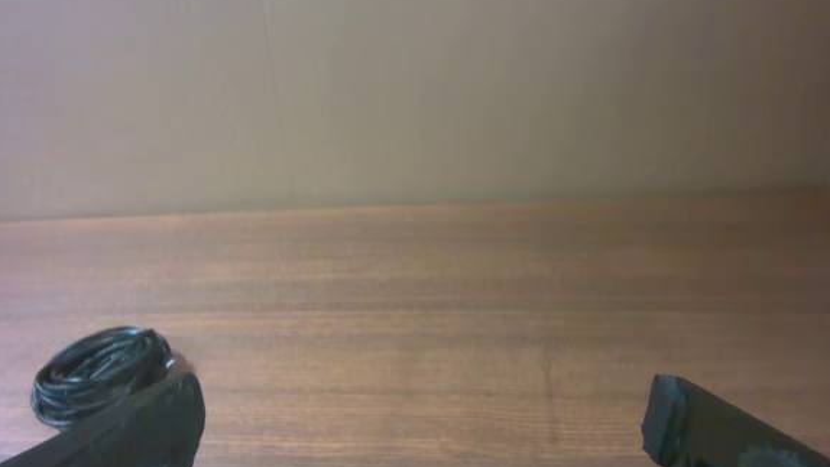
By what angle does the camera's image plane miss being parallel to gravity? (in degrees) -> 27
